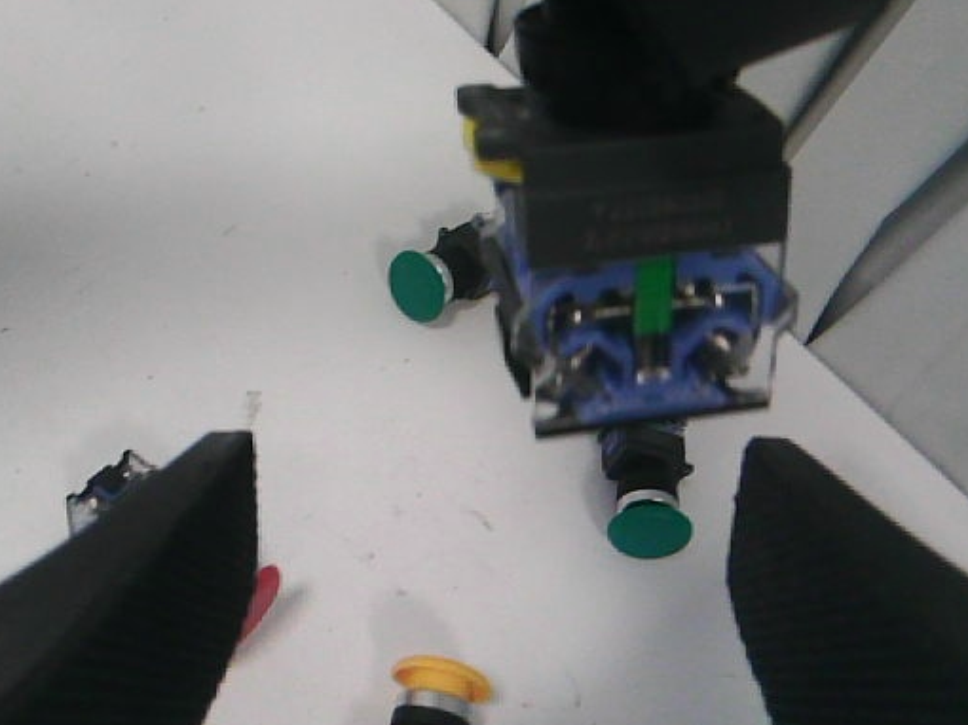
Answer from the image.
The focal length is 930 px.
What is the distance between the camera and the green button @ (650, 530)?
about 42.8 centimetres
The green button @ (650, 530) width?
about 3.8 centimetres
